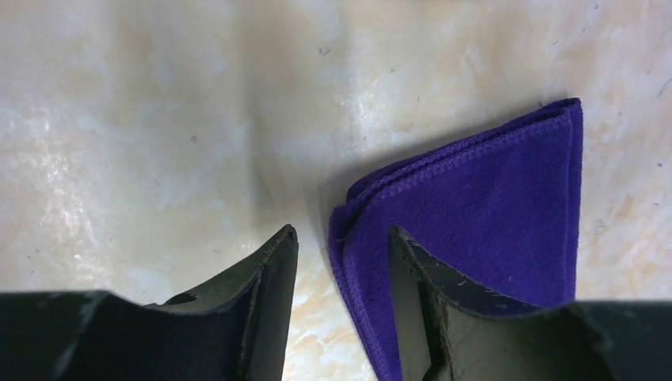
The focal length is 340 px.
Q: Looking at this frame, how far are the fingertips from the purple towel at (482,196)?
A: approx. 83 mm
